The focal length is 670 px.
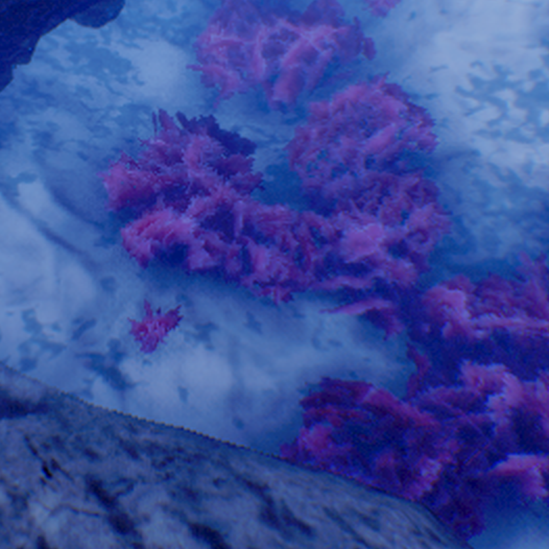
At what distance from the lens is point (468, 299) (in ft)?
21.0

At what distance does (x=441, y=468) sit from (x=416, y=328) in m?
1.45

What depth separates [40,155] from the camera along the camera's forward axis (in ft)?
22.7

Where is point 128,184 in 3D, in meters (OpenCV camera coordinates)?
(-1.47, -0.90, 6.51)

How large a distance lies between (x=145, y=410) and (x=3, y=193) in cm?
286

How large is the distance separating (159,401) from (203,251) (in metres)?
1.44

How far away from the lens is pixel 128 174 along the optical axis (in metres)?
6.49

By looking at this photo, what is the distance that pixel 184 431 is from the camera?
392cm

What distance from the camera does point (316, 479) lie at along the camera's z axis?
154 inches

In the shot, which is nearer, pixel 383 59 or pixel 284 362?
pixel 284 362

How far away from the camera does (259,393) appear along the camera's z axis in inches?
220

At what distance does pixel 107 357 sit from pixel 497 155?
459cm

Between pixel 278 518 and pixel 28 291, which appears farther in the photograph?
pixel 28 291

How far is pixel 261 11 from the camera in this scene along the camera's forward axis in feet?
26.8

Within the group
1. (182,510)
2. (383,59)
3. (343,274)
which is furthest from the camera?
(383,59)

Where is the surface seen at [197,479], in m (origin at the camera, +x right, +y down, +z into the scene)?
(-0.40, 0.94, 3.39)

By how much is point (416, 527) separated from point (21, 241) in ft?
13.9

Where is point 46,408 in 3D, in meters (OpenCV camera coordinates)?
(-1.23, 0.71, 3.61)

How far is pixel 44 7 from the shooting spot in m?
5.06

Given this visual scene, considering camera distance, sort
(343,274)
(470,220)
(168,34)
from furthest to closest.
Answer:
(168,34), (470,220), (343,274)

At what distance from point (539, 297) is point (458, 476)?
5.71 ft

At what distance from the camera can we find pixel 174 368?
18.2 feet

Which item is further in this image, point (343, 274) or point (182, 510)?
point (343, 274)
